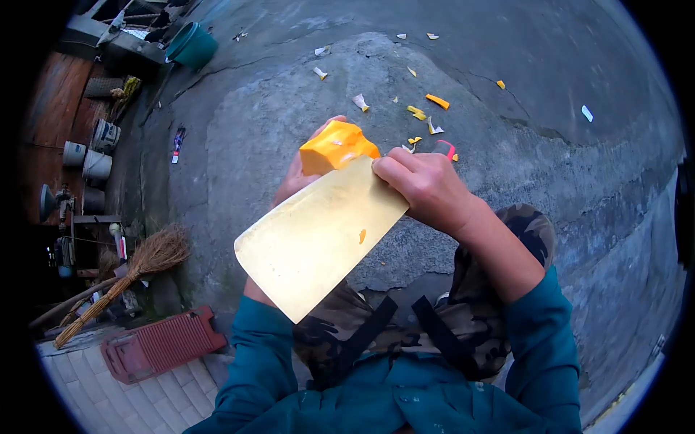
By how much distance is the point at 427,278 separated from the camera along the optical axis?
0.564 m

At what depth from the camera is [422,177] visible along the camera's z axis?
193mm

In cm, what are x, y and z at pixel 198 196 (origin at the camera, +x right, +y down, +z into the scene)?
(-64.9, -7.5, 77.4)

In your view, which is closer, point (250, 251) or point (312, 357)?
point (250, 251)

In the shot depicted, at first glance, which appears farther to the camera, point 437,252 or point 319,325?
point 437,252

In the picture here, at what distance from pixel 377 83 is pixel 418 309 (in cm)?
62.8

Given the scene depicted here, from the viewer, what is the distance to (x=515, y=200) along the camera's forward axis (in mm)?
500

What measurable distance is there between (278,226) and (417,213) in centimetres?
13.2

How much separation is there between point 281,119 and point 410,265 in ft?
2.028

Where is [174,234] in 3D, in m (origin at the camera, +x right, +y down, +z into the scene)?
(-0.752, 0.085, 0.712)

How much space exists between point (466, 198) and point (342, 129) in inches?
6.25

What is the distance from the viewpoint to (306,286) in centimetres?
14.7

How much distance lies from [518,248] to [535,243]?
0.066 metres

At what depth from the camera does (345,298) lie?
0.354 metres

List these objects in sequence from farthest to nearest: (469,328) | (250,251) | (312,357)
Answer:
(312,357)
(469,328)
(250,251)

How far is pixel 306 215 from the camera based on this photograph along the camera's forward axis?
0.183 meters

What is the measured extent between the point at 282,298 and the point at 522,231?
0.304 metres

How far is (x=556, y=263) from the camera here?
0.443m

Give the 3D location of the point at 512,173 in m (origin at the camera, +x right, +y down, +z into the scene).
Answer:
(0.453, -0.116, 0.505)

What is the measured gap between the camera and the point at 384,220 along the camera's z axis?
194 millimetres

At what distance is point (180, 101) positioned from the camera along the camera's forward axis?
88.6 cm

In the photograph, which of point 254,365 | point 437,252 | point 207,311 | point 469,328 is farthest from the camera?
point 207,311
